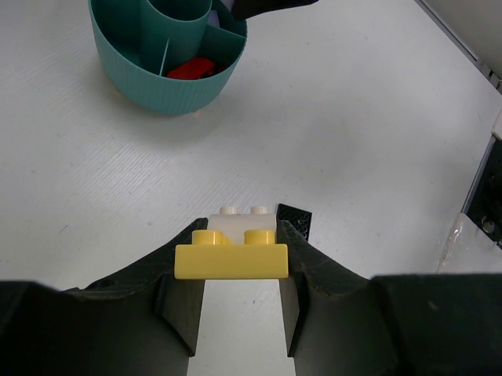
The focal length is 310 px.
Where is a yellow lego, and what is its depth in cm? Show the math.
Position in the image: (212, 258)
Edges: (175, 255), (287, 253)
Size in the image = √((287 - 175)² + (255 - 253)²) = 112 px
Real size ≈ 3.2 cm
Distance = focal length × real size / size in the image = 310 × 3.2 / 112 = 8.9 cm
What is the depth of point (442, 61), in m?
0.584
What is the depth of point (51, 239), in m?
0.296
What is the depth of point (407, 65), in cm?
54.3
